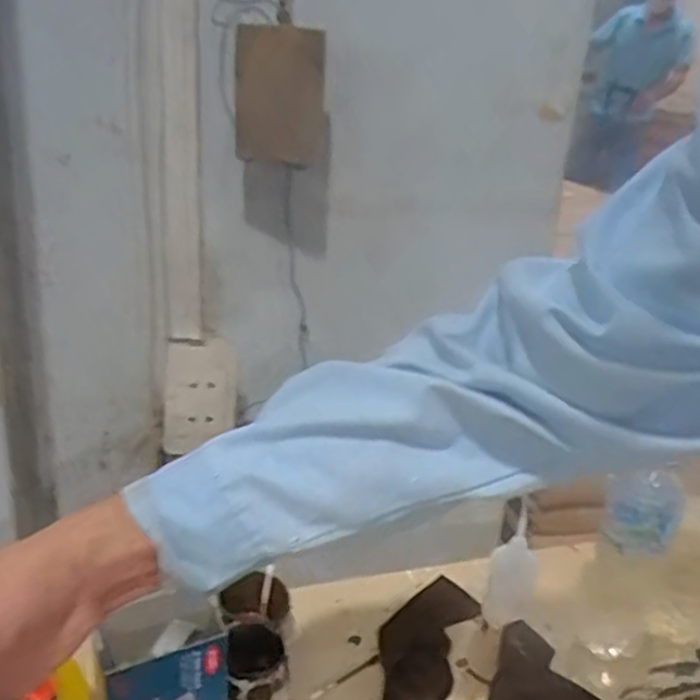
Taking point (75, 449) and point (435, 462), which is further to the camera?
point (75, 449)

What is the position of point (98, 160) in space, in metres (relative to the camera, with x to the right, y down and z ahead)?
(-0.246, -0.185, 0.725)

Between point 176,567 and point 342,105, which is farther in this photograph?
point 342,105

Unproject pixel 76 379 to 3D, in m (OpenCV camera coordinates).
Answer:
(-0.287, 0.031, 0.780)

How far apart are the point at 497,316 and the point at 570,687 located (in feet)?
1.36

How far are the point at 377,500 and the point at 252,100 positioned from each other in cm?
41.5

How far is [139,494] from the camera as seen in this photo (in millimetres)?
389

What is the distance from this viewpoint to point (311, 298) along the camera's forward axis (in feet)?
2.62

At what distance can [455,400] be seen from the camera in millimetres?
382

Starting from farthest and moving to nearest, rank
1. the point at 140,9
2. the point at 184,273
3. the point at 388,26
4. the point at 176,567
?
the point at 184,273
the point at 388,26
the point at 140,9
the point at 176,567

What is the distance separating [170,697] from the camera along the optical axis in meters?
0.52

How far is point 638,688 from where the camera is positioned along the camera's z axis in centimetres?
66.8

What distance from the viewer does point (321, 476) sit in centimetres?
38.9

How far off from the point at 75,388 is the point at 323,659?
1.218 ft

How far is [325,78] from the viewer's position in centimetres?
67.4

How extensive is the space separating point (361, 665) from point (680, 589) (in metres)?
0.30

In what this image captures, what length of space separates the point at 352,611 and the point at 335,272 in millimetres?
347

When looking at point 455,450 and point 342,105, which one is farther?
point 342,105

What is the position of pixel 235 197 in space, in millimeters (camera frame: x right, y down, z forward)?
(-114, -152, 741)

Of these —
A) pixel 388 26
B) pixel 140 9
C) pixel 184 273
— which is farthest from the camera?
pixel 184 273

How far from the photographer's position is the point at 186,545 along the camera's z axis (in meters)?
0.38

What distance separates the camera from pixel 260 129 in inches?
26.36

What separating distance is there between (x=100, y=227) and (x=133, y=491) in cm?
44.0
